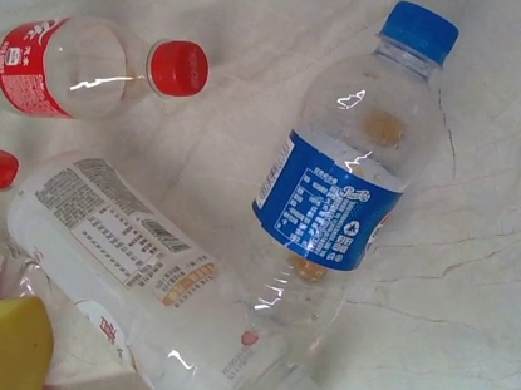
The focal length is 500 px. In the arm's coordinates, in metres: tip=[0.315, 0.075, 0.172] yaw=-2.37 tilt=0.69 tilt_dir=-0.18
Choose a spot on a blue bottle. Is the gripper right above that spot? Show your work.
Blue bottle: pixel (348, 172)
Where the gripper would land: (436, 233)
Error right in the picture: about -0.024 m
Error up in the picture: about 0.029 m
Picture right, in the arm's axes = (cos(yaw), sin(yaw)) = (cos(-2.37), sin(-2.37)) = (-0.717, -0.697)
Picture up, in the arm's axes = (-sin(yaw), cos(yaw)) = (0.697, -0.717)
Move = error right * picture right + error up * picture up = -0.024 * (-0.717, -0.697) + 0.029 * (0.697, -0.717) = (0.037, -0.004) m
New position = tip + move = (0.315, 0.075) + (0.037, -0.004) = (0.352, 0.071) m
Length of the move = sqrt(0.037^2 + (-0.004)^2) = 0.037 m
Lined up (within 0.02 m)? 0.037 >= 0.02, so no
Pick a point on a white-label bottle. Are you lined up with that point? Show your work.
White-label bottle: pixel (127, 247)
Where the gripper would land: (436, 233)
Error right in the picture: about -0.145 m
Error up in the picture: about -0.007 m
Picture right, in the arm's axes = (cos(yaw), sin(yaw)) = (cos(-2.37), sin(-2.37)) = (-0.717, -0.697)
Picture up, in the arm's axes = (-sin(yaw), cos(yaw)) = (0.697, -0.717)
Move = error right * picture right + error up * picture up = -0.145 * (-0.717, -0.697) + (-0.007) * (0.697, -0.717) = (0.099, 0.106) m
New position = tip + move = (0.315, 0.075) + (0.099, 0.106) = (0.414, 0.181) m
Length of the move = sqrt(0.099^2 + 0.106^2) = 0.145 m
Lined up (within 0.02 m)? 0.145 >= 0.02, so no
